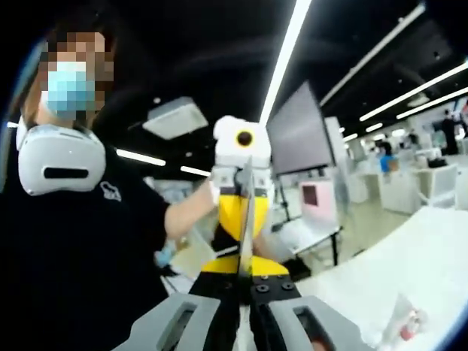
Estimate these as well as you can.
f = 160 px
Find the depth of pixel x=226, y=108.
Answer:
Roughly 3.11m.
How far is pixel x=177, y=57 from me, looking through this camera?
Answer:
Roughly 1.58m.
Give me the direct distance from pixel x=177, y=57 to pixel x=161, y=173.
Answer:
Roughly 4.67m.
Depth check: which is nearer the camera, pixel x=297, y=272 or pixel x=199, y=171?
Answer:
Pixel x=297, y=272.
